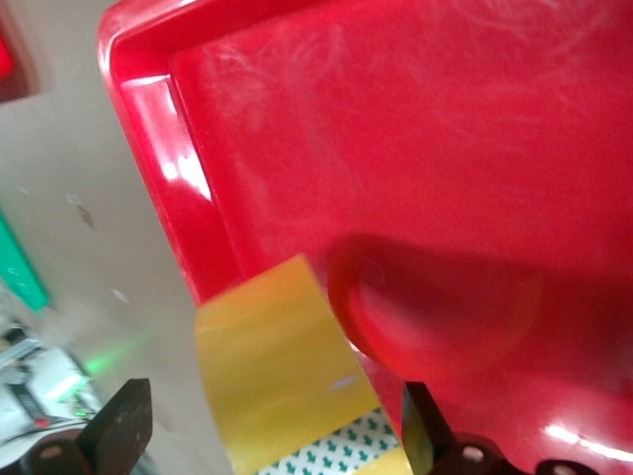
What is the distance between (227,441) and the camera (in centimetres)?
15.0

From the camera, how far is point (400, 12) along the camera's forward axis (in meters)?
0.137

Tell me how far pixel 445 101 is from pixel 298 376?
0.356ft

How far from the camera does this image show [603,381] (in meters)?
0.153

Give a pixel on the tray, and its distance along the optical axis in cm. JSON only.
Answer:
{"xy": [451, 135], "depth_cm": 14.7}

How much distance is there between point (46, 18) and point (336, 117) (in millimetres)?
266

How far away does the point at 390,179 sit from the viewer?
17.2 cm

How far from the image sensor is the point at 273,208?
232 mm

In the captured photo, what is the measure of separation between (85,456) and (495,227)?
14.5cm

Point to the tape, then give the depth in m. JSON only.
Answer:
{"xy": [275, 388], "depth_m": 0.154}

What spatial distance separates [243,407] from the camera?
15.3 centimetres

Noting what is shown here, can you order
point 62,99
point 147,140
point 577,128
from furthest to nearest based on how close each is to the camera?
1. point 62,99
2. point 147,140
3. point 577,128

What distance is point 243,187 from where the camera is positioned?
0.241 meters

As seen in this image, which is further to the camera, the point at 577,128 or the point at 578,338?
the point at 578,338

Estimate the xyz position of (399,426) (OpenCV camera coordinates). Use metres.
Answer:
(0.048, 0.111, 0.249)

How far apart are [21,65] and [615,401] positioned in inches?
19.19

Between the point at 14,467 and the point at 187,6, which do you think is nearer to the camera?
the point at 14,467

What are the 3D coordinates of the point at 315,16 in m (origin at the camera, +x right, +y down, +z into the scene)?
(0.000, -0.082, 0.157)

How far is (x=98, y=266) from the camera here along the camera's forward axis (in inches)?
20.80
